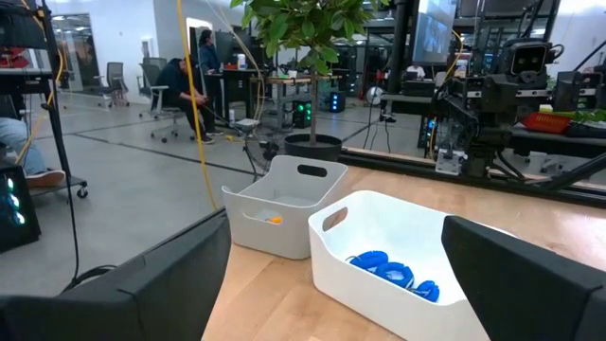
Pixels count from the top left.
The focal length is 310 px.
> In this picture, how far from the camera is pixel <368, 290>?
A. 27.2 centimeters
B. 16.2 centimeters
A
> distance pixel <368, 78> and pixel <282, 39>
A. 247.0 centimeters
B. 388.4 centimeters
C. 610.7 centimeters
B
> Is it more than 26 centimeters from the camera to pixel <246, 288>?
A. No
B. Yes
B
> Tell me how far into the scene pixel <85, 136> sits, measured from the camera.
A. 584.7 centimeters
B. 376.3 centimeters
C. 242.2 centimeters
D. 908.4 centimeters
B
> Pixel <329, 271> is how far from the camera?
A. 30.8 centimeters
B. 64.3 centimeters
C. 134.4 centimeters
A
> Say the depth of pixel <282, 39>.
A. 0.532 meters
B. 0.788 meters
A
